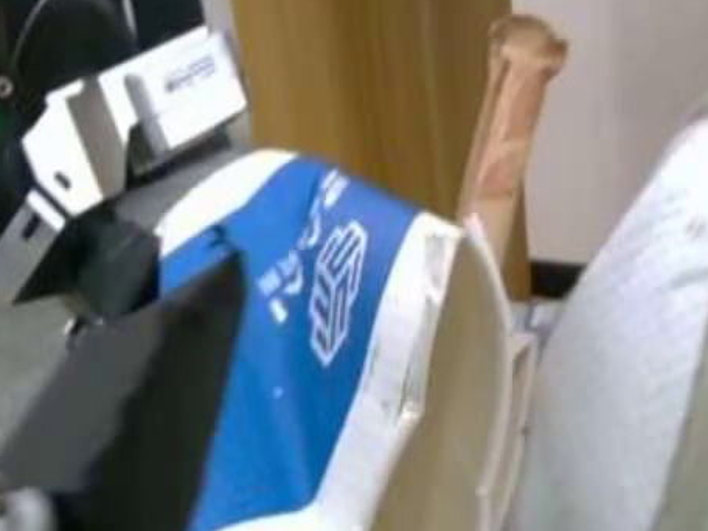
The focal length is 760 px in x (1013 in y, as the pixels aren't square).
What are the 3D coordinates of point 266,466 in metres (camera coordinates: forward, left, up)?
(0.180, 0.020, -0.036)

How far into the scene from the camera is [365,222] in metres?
0.18

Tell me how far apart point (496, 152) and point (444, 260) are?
4.1 centimetres

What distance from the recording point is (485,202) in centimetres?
20.1

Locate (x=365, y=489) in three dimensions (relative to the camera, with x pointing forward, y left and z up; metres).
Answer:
(0.168, -0.003, -0.038)

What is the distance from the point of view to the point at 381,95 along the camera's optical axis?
2.001 ft

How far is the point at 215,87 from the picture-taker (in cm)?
32.0

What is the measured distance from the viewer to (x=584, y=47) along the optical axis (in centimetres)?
102.7

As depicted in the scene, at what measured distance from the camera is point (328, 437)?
6.89 inches

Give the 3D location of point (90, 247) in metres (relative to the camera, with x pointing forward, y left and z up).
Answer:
(0.245, 0.081, 0.004)

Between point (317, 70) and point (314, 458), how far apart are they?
400mm

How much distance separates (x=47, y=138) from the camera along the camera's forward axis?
24.5 cm

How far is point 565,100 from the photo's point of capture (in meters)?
1.06

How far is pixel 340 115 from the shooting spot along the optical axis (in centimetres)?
57.7
